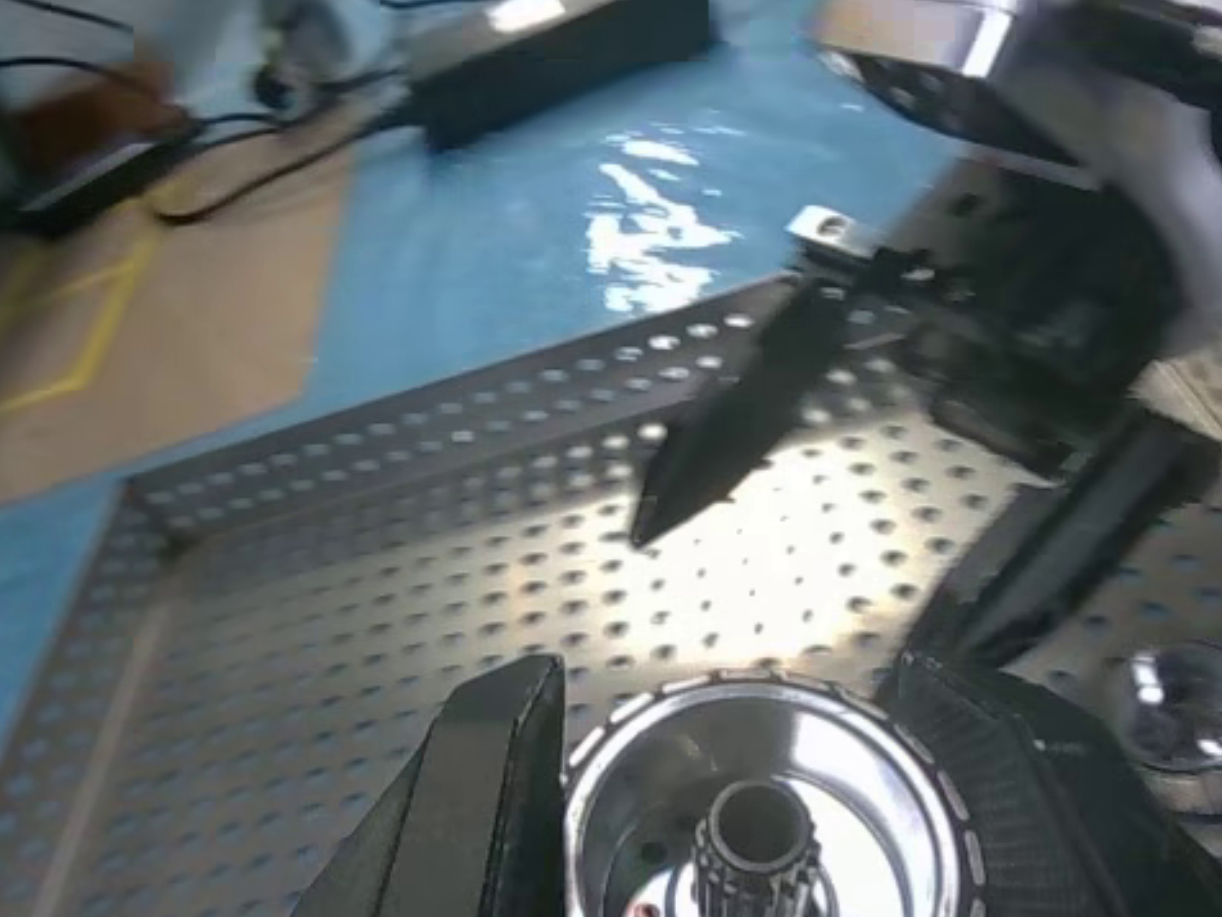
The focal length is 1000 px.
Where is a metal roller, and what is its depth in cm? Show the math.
Pixel: (763, 900)
Opposite edges: (567, 905), (982, 911)
Size in the image = √((982 - 567)² + (911 - 905)²) = 415 px
Physical size ≈ 3.4 cm
Depth = focal length · physical size / size in the image = 1000 · 3.4 / 415 = 8.2 cm
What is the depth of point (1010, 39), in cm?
15.4
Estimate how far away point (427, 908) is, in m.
0.066
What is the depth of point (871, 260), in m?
0.213
